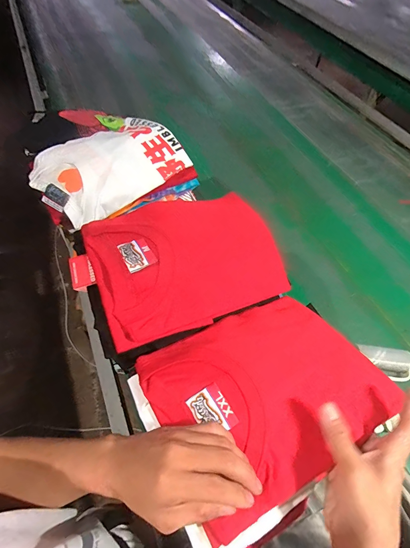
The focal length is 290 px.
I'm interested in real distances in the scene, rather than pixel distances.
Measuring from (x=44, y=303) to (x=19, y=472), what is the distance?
4.846 ft

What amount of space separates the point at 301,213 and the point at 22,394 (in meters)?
1.440

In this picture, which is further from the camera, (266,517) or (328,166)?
(328,166)

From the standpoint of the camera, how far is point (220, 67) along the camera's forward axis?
58.11 inches

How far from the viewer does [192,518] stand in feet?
0.849

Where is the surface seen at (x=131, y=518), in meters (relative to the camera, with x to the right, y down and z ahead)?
(-0.124, 0.410, 0.488)

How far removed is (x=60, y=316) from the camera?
1558mm

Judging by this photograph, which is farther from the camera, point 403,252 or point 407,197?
point 407,197

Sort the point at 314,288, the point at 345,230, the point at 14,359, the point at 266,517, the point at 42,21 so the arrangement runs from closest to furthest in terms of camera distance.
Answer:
the point at 266,517 < the point at 314,288 < the point at 345,230 < the point at 14,359 < the point at 42,21

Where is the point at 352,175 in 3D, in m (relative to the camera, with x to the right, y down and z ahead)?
(0.520, -0.348, 1.026)

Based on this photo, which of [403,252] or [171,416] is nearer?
[171,416]

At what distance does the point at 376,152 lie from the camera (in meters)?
1.114

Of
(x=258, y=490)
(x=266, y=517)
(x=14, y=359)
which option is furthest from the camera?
(x=14, y=359)

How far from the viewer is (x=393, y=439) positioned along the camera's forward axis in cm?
28.6

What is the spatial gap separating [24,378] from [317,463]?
1499mm

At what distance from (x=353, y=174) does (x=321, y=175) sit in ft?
0.413

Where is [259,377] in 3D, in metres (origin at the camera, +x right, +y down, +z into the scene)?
(0.064, 0.121, 0.341)

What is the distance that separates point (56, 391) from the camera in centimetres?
138.3

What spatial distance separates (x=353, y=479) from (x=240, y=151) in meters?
0.969

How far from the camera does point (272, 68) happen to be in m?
1.566

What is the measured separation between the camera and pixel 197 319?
15.28 inches

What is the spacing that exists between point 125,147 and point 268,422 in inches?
21.43

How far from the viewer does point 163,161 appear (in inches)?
23.46
